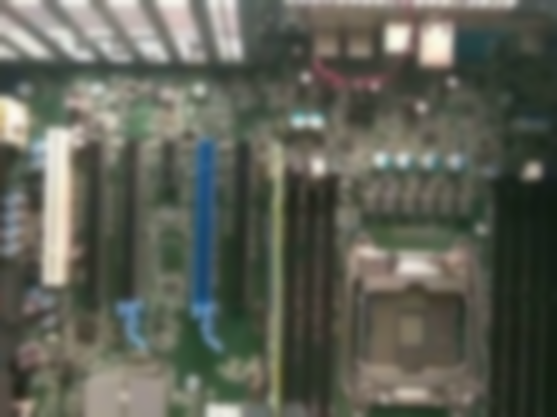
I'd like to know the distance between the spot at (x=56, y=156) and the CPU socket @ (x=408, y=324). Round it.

21 cm

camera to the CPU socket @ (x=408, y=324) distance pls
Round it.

28 cm

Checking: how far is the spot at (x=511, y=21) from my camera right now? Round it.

27 cm

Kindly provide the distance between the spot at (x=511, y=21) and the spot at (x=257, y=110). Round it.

14 cm

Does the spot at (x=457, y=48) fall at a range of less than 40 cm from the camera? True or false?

true

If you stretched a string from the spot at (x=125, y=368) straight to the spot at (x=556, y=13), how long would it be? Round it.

28 cm

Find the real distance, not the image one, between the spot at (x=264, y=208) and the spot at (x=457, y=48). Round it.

14 cm

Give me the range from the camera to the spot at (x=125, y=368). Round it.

28 cm

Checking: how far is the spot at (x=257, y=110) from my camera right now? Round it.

29 cm

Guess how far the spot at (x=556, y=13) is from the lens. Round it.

24 cm

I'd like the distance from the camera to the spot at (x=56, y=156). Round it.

27 cm

